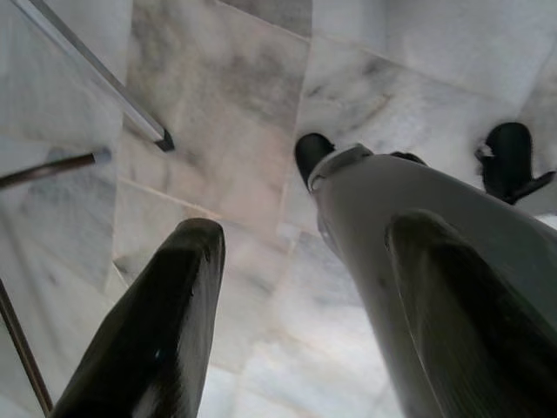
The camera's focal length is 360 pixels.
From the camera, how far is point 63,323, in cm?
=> 77.6 cm
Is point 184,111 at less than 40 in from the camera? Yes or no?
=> Yes
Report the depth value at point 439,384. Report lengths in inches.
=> 3.0 in
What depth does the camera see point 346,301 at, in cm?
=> 65.9 cm
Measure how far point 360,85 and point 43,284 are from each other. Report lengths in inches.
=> 29.8 in
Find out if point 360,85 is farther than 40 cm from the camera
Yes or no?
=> Yes
